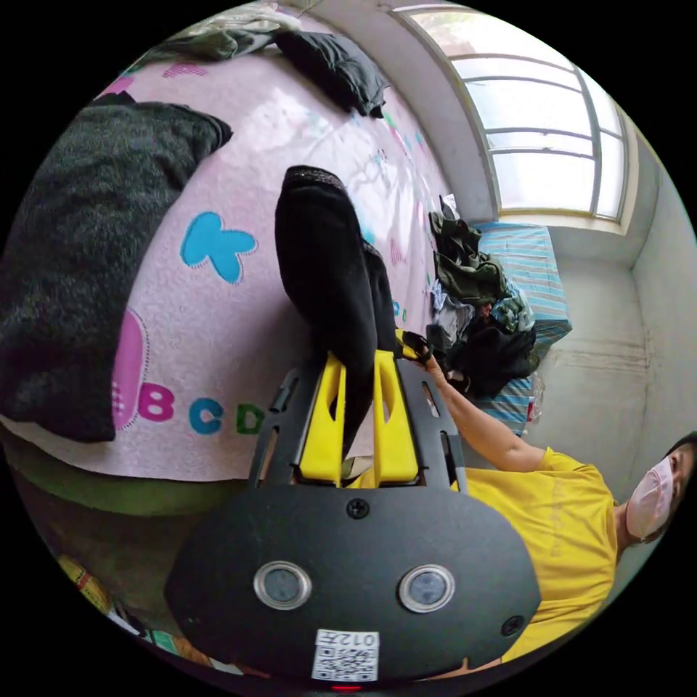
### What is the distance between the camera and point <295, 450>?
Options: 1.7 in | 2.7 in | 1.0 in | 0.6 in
2.7 in

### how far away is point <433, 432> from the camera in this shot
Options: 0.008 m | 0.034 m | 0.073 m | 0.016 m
0.073 m

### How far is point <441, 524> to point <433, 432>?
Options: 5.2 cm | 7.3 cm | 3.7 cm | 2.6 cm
3.7 cm

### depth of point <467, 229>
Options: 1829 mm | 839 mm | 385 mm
839 mm

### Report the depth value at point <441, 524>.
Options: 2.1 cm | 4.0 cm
4.0 cm

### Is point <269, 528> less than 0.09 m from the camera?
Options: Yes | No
Yes

